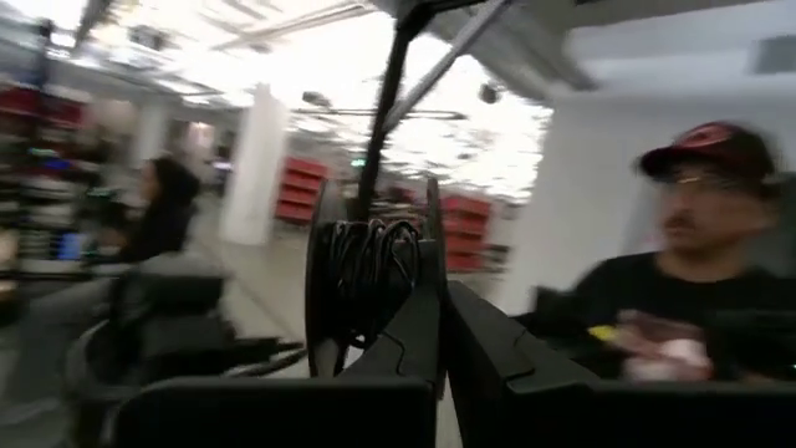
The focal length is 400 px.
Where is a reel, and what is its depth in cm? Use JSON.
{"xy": [404, 265], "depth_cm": 11.2}
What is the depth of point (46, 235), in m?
2.252
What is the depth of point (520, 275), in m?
3.656
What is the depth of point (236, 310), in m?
3.818
